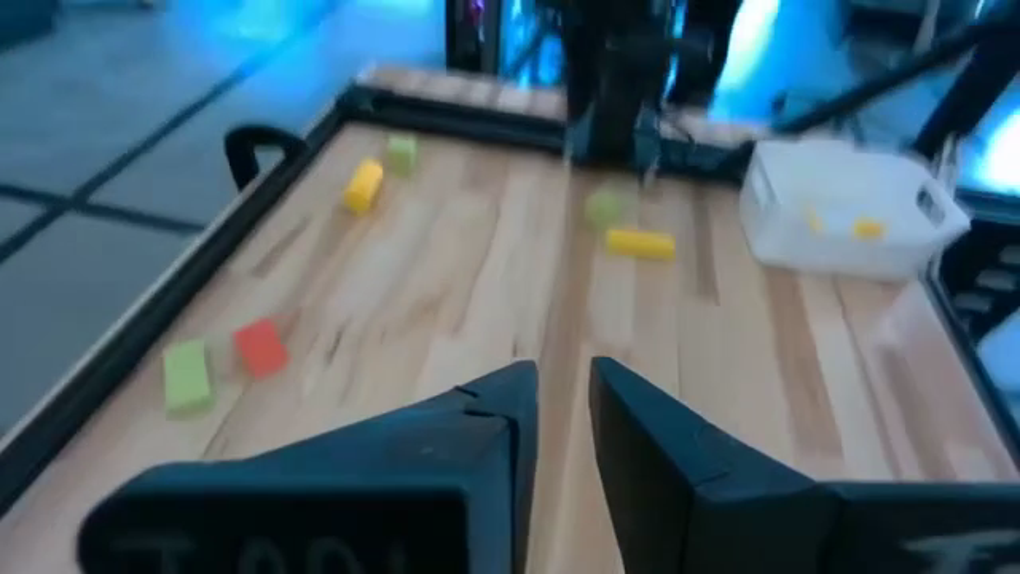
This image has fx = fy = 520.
what length is the red block near (257, 340)
Answer in a sentence.

I'd put the red block near (257, 340) at 4.6 cm.

Distance of the yellow block near (639, 244) from the lens? Tell me briefly.

Roughly 55.8 cm from the viewpoint.

Estimate the distance between the camera and the green block near (185, 372). Answer in a sentence.

It's about 40.3 cm away.

